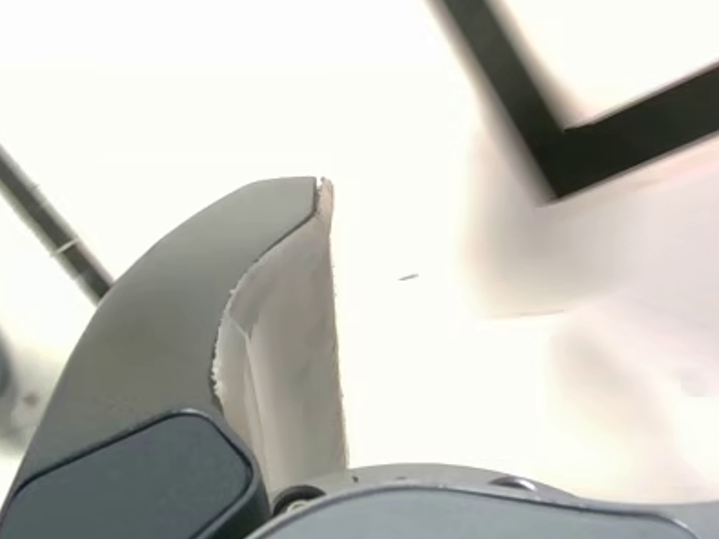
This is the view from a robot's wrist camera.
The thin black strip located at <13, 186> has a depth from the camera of 27.8 cm.
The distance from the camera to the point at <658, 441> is 24.7 cm.
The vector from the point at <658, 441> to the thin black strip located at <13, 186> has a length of 25.9 cm.
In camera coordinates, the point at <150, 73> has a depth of 23.0 cm.
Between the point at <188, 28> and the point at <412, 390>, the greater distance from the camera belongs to the point at <412, 390>.
